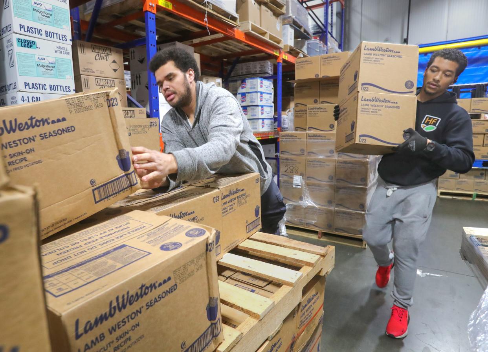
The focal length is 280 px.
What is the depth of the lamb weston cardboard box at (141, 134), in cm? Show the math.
Endpoints: (128, 134), (161, 134)
Actual size ≈ 25.2 cm
Apparent size = 161 − 128 = 33 px
Depth = focal length × actual size / apparent size = 280 × 25.2 / 33 = 213.8 cm
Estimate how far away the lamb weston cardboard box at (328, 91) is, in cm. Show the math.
Endpoints: (328, 79), (328, 103)
Actual size ≈ 35.9 cm
Apparent size = 103 − 79 = 24 px
Depth = focal length × actual size / apparent size = 280 × 35.9 / 24 = 418.8 cm
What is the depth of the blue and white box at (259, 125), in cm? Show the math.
Endpoints: (250, 125), (273, 124)
Actual size ≈ 35.3 cm
Apparent size = √((273 − 250)² + (125 − 124)²) = 23 px
Depth = focal length × actual size / apparent size = 280 × 35.3 / 23 = 429.7 cm
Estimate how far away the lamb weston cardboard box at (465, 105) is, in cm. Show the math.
Endpoints: (456, 100), (471, 100)
Actual size ≈ 29.9 cm
Apparent size = 471 − 456 = 15 px
Depth = focal length × actual size / apparent size = 280 × 29.9 / 15 = 558.1 cm
